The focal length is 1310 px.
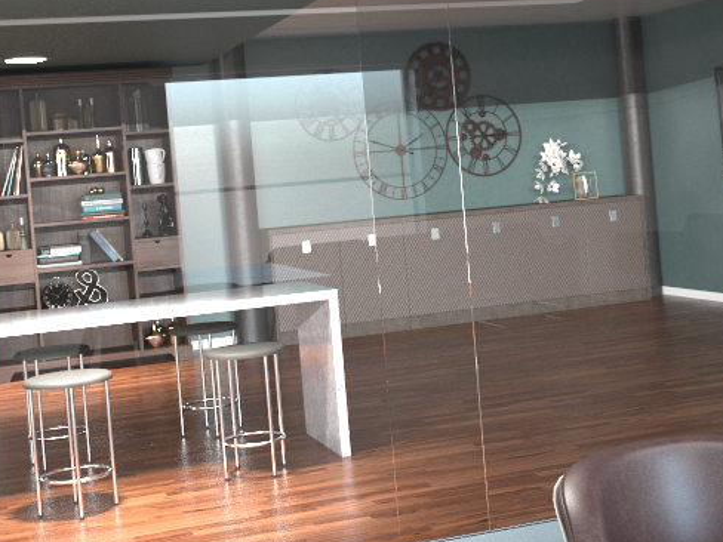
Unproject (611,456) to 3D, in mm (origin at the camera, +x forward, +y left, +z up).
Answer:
(1844, -350, -260)

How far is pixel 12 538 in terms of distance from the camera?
3552 mm

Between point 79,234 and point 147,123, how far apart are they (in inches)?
13.7

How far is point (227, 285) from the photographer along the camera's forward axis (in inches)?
144

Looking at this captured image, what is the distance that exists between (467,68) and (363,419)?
1.06m

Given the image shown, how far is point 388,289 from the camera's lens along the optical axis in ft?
12.5

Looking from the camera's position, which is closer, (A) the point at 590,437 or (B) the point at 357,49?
(B) the point at 357,49

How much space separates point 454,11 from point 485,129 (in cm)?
36

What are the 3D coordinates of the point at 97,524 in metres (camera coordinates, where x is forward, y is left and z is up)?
(3.60, 0.70, -0.67)

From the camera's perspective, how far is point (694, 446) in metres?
1.89

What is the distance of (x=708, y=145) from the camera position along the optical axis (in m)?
4.08

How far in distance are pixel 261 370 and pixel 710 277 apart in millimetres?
1454

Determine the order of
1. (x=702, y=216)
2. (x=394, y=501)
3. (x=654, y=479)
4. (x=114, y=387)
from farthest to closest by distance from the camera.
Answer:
1. (x=702, y=216)
2. (x=394, y=501)
3. (x=114, y=387)
4. (x=654, y=479)

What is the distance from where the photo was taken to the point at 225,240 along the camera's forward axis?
3660mm

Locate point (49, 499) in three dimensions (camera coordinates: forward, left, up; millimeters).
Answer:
(3564, 818, -599)

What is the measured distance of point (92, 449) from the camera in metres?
3.59

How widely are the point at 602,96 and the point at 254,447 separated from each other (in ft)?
4.84

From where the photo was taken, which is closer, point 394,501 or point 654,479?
point 654,479

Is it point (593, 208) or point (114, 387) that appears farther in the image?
point (593, 208)

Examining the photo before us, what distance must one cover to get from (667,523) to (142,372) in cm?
203

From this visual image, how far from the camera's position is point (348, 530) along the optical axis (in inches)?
150

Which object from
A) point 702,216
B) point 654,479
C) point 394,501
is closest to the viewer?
point 654,479

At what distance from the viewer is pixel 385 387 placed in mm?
3813
